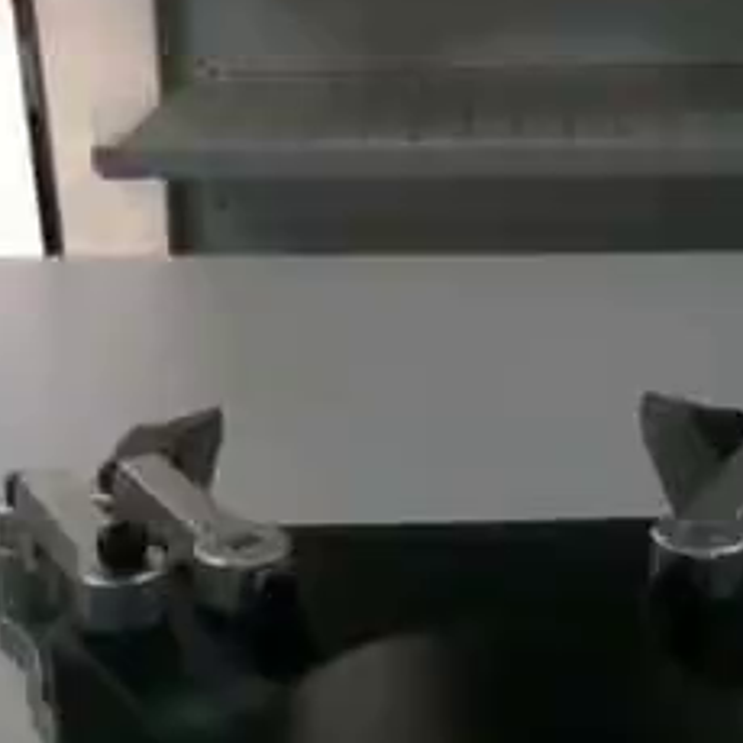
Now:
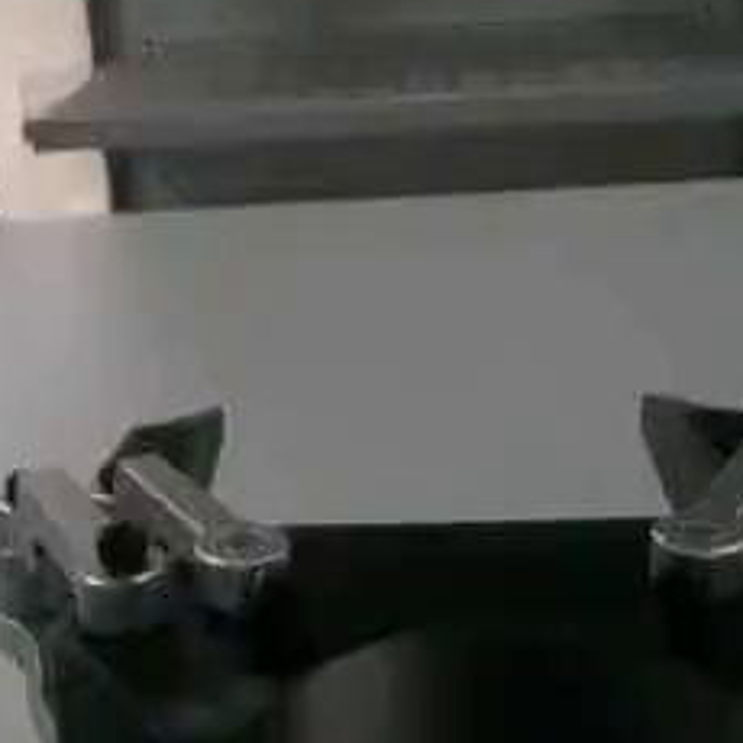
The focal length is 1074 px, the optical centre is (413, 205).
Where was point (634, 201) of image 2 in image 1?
[715, 267]
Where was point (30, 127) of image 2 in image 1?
[99, 154]
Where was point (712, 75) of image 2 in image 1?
out of view
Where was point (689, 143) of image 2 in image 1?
out of view
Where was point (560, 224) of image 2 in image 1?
[640, 287]
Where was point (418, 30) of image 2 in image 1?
[483, 72]
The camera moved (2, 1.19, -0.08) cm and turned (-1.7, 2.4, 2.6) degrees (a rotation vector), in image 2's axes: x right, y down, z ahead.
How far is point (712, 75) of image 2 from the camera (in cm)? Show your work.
In image 1: out of view, so can't triangulate
Depth: about 120.0 cm
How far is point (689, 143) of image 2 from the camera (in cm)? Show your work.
In image 1: out of view, so can't triangulate
Depth: about 152.7 cm
